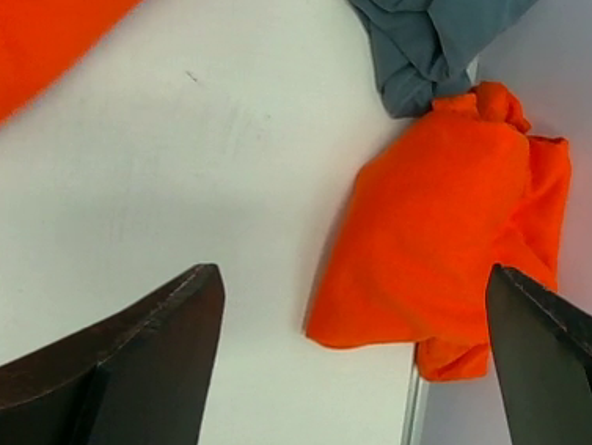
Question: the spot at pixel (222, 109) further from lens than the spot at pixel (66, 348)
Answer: Yes

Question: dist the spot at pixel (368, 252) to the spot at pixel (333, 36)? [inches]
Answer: Looks like 4.8 in.

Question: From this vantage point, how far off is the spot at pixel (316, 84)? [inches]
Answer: The depth is 13.6 in.

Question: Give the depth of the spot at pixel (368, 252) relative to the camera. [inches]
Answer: 13.6 in or so.

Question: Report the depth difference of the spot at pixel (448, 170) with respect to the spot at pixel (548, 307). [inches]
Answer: Around 9.1 in deeper.

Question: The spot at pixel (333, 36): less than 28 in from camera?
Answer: Yes

